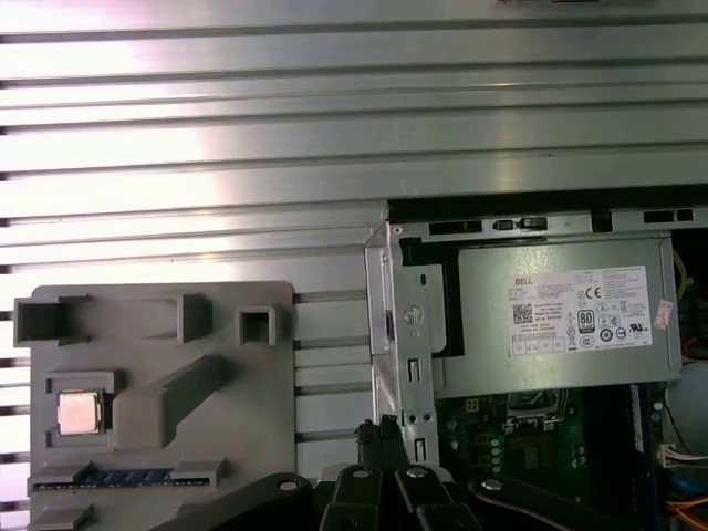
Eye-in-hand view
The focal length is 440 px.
Query: gripper aperture needed for the cpu at (x=81, y=412)? A rough figure will do.
Result: 0.03 m
Query: how far away is the cpu at (x=81, y=412) from the camera in this shot
A rough figure will do.
Result: 0.35 m
